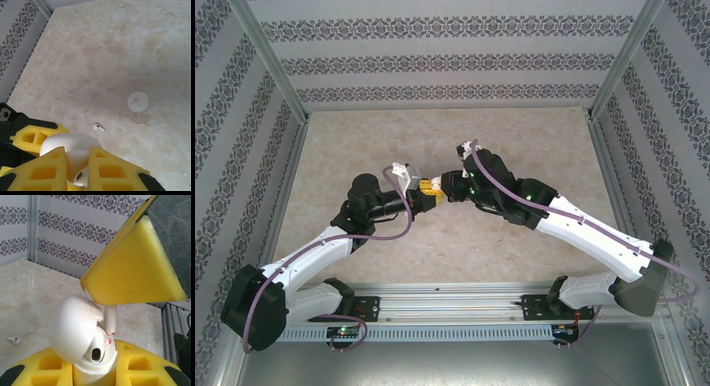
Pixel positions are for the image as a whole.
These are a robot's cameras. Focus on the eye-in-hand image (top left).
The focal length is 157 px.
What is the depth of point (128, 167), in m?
0.07
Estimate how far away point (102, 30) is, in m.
0.54
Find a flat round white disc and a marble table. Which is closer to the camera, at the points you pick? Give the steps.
Flat round white disc: at (137, 101), depth: about 36.1 cm
Marble table: at (116, 59), depth: about 46.0 cm
Comparison: 36.1 < 46.0
Closer: flat round white disc
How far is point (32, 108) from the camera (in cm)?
55.5
